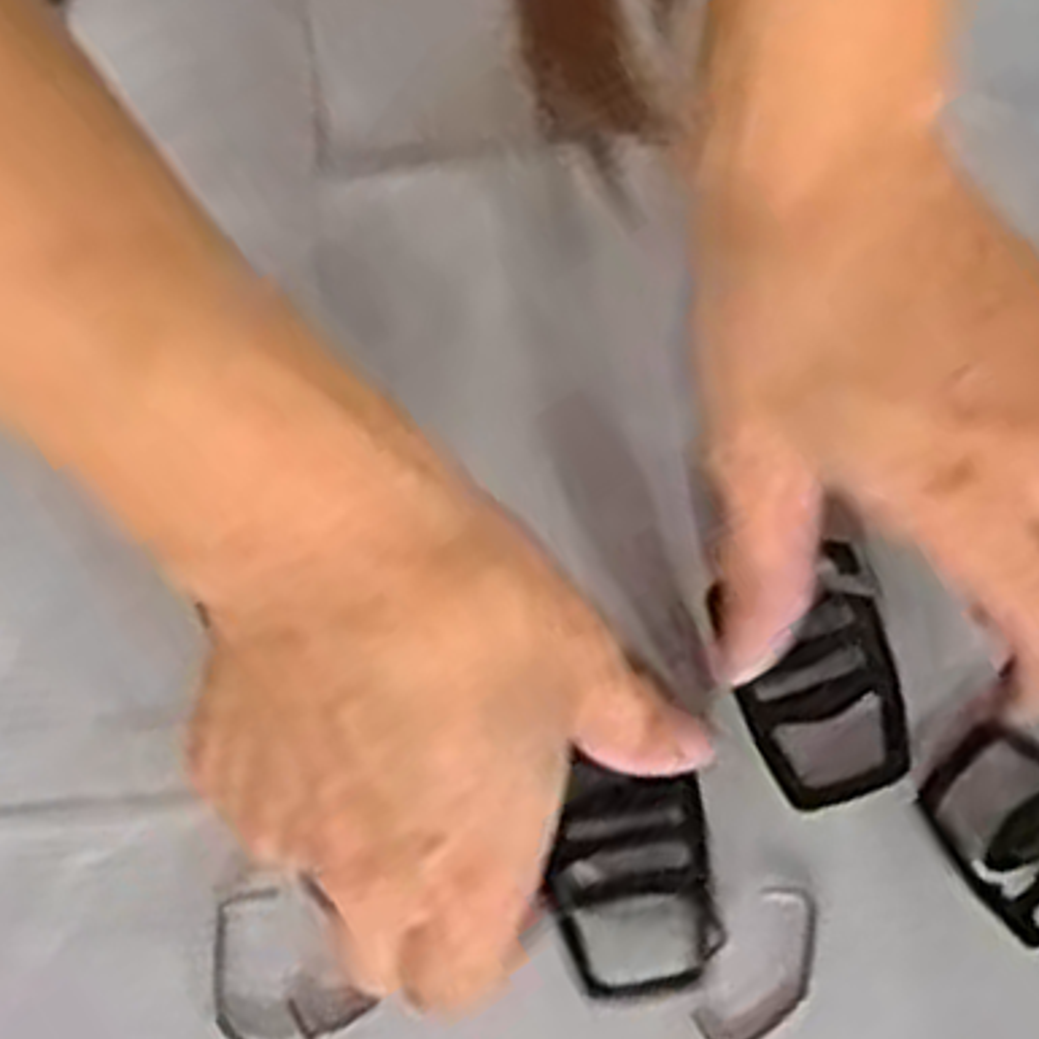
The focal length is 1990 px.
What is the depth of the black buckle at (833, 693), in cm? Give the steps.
Edge pixels: (826, 544), (889, 790)
True span: about 5.6 cm
Span in pixels = sqrt((889 - 826)^2 + (790 - 544)^2) = 254 px
Distance = focal length * true span / span in pixels = 1990 * 5.6 / 254 = 43.9 cm
